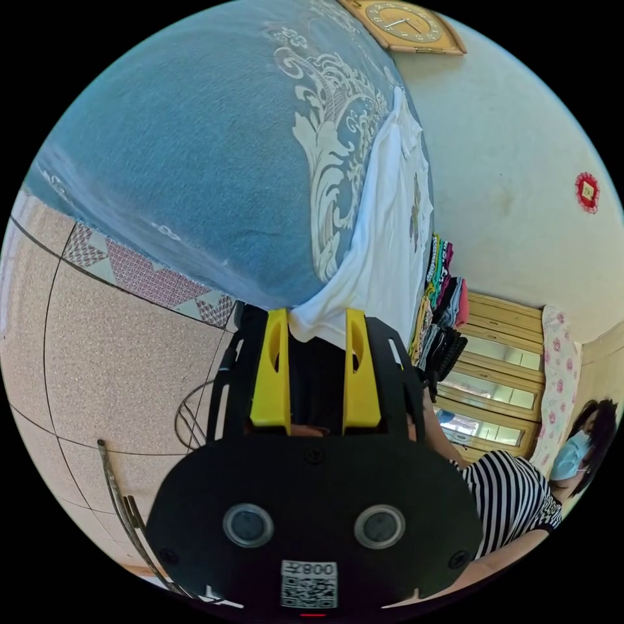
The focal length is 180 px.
Q: If I'm looking through this camera, how far away is pixel (173, 441)? Roughly is fine.
A: 487 mm
Q: If I'm looking through this camera, how far away is pixel (243, 218)? Roughly is fine.
A: 86 mm
Q: If I'm looking through this camera, how far away is pixel (458, 353)? Roughly is fine.
A: 1019 mm
Q: If I'm looking through this camera, how far away is pixel (296, 223)? Roughly is fine.
A: 107 mm
Q: If I'm looking through this camera, how far away is pixel (272, 256)? Roughly is fine.
A: 113 mm
